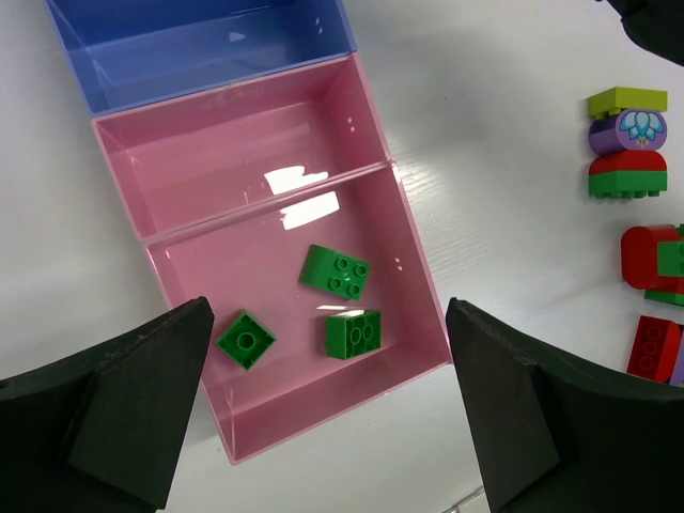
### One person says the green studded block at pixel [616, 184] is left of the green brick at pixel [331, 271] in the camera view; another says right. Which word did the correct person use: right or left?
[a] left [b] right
b

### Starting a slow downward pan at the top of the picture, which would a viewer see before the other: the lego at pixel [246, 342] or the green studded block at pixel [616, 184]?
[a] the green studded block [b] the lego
a

